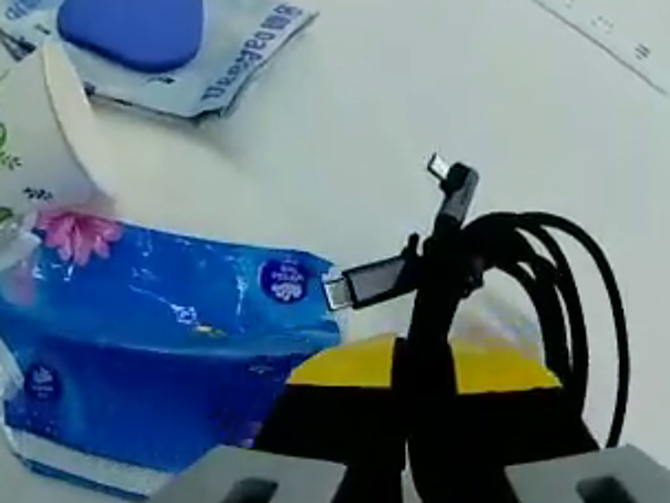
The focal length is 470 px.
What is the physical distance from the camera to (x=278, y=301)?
165mm

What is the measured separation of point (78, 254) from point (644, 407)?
242mm

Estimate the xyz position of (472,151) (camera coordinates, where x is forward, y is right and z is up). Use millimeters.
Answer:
(232, 72, 52)

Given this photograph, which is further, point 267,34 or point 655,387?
point 267,34

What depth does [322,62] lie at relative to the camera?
0.823ft

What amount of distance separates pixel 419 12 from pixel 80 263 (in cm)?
26.4

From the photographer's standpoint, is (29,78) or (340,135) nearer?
(29,78)

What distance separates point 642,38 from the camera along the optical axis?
314mm

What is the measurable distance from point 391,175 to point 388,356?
0.13 m

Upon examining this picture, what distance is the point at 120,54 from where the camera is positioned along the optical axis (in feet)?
0.74

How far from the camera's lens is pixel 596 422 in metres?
0.17

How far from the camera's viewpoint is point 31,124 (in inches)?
5.56

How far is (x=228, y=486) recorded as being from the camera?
0.07 m

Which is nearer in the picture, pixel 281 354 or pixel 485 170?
pixel 281 354

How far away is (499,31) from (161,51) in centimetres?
22.8

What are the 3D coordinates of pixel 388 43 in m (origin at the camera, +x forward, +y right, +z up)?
(0.265, 0.031, 0.128)

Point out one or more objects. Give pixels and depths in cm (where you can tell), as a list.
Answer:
- coiled black cable (512, 272)
- tissue pack (150, 345): 14.3 cm

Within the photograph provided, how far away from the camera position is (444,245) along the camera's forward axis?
129 mm
